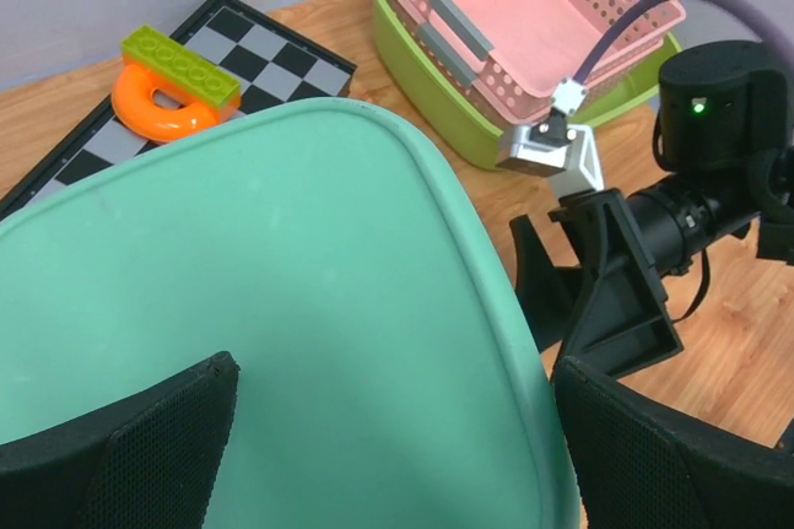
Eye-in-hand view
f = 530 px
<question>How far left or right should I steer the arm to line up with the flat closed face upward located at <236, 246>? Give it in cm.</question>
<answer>4.6 centimetres left</answer>
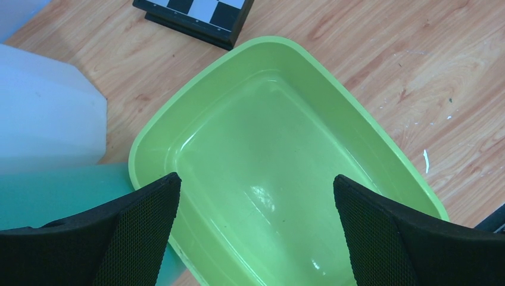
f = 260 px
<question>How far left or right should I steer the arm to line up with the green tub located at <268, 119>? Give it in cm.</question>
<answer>1.4 centimetres right</answer>
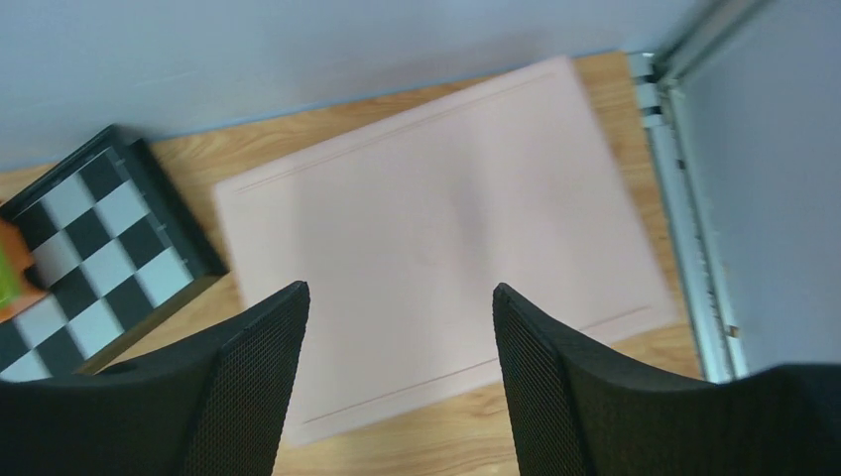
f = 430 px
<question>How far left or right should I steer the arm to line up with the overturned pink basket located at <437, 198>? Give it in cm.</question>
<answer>2.0 centimetres right</answer>
